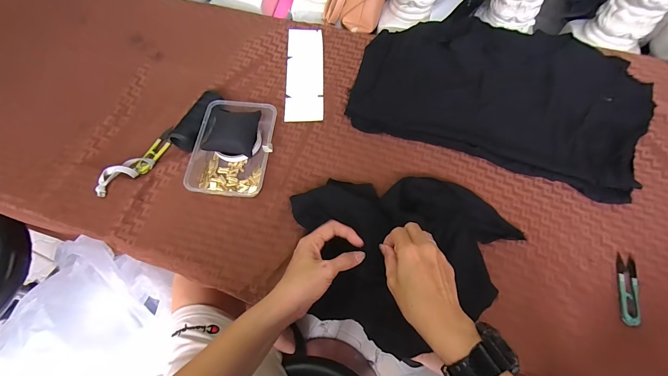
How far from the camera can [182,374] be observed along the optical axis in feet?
1.02

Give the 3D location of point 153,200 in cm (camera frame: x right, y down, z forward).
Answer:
(-28.7, 2.0, 48.4)

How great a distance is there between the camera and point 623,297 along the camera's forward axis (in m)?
0.43

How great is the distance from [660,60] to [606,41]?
10.4 centimetres

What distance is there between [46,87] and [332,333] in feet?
3.52

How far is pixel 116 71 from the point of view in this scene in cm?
94.2

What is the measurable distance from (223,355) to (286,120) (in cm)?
38.6

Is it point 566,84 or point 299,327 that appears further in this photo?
point 299,327

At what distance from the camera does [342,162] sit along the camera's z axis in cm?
52.7

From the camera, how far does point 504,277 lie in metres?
0.45

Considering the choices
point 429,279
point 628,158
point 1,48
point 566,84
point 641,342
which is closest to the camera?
point 429,279

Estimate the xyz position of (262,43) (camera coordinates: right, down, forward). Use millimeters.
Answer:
(-146, -296, 625)

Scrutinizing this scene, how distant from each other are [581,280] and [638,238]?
0.409ft

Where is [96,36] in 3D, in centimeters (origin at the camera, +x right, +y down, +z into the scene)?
(-67.5, -43.1, 86.9)

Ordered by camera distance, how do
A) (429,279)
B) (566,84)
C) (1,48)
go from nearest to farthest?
1. (429,279)
2. (566,84)
3. (1,48)

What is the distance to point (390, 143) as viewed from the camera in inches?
21.35

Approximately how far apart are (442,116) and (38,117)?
1021mm

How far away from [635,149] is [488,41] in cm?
31.8

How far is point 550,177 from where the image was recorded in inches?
19.66

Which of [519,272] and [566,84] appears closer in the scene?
[519,272]

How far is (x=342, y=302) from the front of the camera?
41.5 cm

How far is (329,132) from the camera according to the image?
55.1cm

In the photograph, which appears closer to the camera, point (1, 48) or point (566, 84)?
point (566, 84)
